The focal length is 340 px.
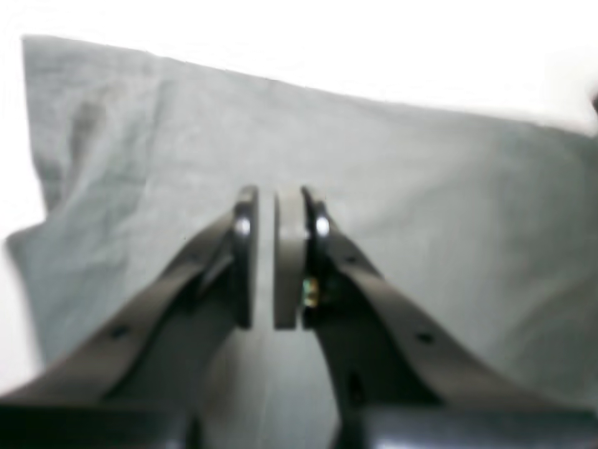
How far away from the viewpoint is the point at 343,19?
25.2 centimetres

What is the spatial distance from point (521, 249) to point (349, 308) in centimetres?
23.4

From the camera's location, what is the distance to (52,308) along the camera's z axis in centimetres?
16.7

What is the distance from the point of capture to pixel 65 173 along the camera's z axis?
0.583 ft

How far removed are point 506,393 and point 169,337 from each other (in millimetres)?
59

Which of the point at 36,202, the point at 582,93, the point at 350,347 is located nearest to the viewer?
the point at 350,347

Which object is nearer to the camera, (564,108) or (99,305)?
(99,305)

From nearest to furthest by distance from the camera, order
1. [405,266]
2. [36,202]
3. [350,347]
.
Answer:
[350,347]
[36,202]
[405,266]

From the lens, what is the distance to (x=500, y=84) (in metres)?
0.299

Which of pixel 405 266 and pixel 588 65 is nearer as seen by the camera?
pixel 405 266

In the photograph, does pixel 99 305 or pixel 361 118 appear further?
pixel 361 118

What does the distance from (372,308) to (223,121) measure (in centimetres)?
18.4

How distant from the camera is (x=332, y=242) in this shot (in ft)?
0.318

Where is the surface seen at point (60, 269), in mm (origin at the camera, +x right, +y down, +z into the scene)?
(-128, 24, 172)

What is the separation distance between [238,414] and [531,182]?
0.281m

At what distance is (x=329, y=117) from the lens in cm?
24.6

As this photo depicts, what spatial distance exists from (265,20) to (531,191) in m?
0.242

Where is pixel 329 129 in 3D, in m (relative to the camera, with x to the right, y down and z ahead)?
(0.021, -0.068, 0.245)

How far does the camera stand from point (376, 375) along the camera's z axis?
0.070 m

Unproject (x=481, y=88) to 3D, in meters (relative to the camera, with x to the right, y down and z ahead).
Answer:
(0.149, -0.111, 0.291)

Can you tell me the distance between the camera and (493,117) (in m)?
0.293

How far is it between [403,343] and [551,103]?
0.350 meters

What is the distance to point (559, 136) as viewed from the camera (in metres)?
0.313
